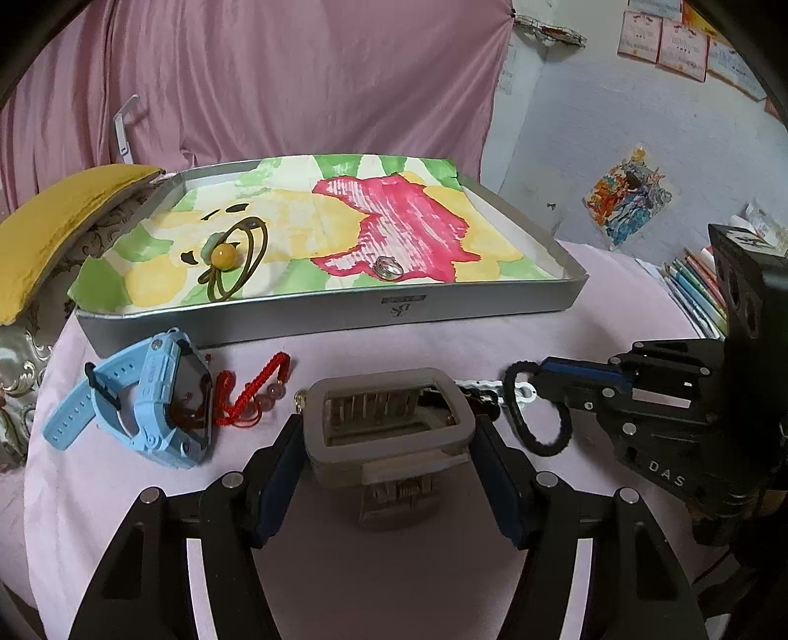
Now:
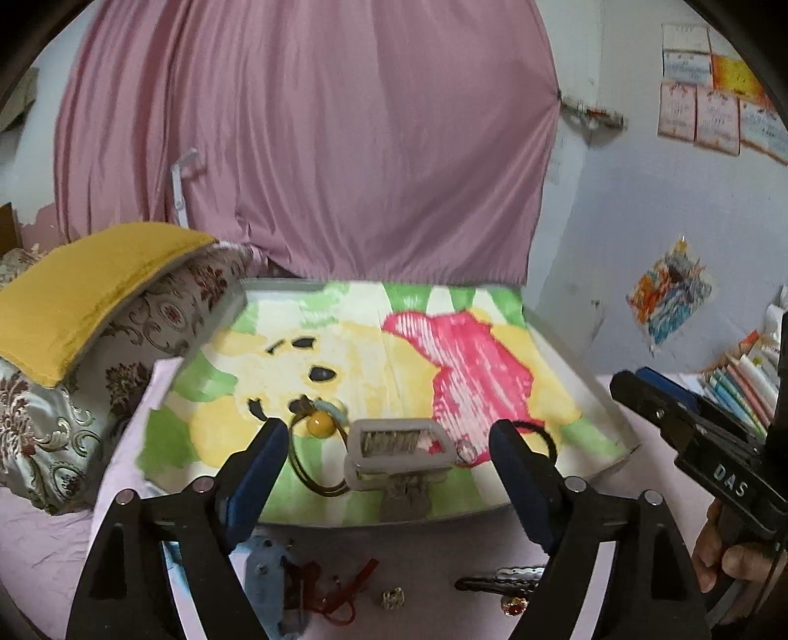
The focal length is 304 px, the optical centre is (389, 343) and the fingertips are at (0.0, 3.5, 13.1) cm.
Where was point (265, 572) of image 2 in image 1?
[157, 347]
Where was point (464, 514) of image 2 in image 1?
[373, 288]
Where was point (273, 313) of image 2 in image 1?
[210, 193]
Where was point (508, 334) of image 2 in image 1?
[442, 193]
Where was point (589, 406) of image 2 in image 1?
[531, 250]
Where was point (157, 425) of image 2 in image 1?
[94, 270]
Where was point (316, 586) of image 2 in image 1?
[229, 398]
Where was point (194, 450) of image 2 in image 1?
[127, 296]
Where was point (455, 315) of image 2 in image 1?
[386, 178]
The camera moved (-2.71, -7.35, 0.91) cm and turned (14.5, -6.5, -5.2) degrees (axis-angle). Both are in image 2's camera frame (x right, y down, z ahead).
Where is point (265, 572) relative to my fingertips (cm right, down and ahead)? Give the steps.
In image 1: (157, 347)
Lens distortion: too large to triangulate
Depth: about 8.9 cm
Right of the camera: about -5.0 cm
Down from the camera: about 9.3 cm
Offset = (right, down, depth) - fingertips = (-5.0, 9.3, 8.9) - (0.0, 3.5, 13.1) = (-5.0, 5.8, -4.2) cm
Between the fingers? no
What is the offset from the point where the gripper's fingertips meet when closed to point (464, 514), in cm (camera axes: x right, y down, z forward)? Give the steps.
In image 1: (373, 288)
Lens distortion: too large to triangulate
Depth: about 13.3 cm
Right of the camera: about 3.8 cm
Down from the camera: about 8.7 cm
Offset = (right, down, depth) - fingertips = (3.8, 8.7, 13.3) - (0.0, 3.5, 13.1) = (3.8, 5.2, 0.2) cm
Between the fingers? no
